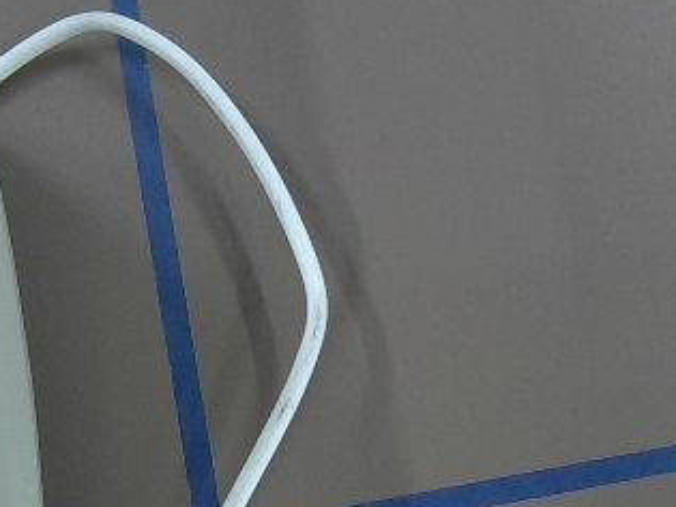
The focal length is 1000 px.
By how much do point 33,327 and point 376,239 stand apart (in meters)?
0.132

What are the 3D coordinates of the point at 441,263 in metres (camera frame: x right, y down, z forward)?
(0.039, 0.004, 0.382)

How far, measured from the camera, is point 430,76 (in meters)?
0.399

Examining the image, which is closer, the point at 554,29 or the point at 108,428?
the point at 108,428

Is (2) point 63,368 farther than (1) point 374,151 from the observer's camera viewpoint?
No

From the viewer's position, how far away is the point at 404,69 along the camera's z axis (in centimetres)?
39.9

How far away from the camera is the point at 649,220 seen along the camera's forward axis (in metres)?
0.389

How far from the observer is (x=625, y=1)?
410mm

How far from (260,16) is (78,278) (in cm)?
12.4

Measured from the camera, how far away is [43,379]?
36.5 centimetres

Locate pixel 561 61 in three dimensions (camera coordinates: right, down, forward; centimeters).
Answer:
(8.8, -7.6, 40.3)

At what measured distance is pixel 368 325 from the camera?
1.229ft

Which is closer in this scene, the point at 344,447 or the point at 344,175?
the point at 344,447

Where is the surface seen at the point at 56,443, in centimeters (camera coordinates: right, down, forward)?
(-10.2, 6.9, 35.9)

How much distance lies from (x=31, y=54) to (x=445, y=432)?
0.693 feet

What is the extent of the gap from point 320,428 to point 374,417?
0.067 ft

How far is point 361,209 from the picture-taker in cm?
38.5

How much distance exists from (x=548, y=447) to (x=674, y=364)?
0.059m

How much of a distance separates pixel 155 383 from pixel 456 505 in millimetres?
120

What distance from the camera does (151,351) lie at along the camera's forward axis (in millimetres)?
369

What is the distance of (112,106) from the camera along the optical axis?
390mm
